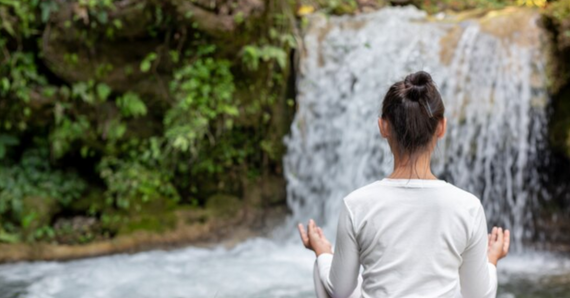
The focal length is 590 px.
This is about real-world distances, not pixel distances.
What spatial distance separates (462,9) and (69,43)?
8.35 m

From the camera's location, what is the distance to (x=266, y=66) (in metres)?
8.14

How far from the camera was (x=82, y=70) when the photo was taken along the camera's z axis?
7.43 meters

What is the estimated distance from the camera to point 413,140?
2.19 meters

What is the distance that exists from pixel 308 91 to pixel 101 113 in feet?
9.47

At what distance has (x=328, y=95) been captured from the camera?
8542 millimetres

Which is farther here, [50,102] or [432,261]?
[50,102]

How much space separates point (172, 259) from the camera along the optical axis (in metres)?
7.27

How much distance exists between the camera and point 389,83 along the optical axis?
7859 millimetres

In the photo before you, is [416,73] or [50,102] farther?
[50,102]

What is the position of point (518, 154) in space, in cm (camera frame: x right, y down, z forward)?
(310, 8, 774)

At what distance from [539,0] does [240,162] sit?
21.1 feet

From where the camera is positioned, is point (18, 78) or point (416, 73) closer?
point (416, 73)

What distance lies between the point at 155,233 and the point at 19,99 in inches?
94.3

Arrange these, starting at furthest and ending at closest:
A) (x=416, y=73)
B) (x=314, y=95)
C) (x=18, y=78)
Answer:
(x=314, y=95) → (x=18, y=78) → (x=416, y=73)

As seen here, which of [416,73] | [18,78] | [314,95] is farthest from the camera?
[314,95]

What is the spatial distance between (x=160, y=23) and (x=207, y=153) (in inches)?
74.9

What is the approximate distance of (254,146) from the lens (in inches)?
336

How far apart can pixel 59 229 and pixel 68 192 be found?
53 cm

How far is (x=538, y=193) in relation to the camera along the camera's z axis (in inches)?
320

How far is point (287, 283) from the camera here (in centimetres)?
628

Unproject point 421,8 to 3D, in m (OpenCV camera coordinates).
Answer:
(2.74, -2.82, 11.76)

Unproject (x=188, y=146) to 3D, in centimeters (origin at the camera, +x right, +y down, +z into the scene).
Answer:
(-129, -4, 788)
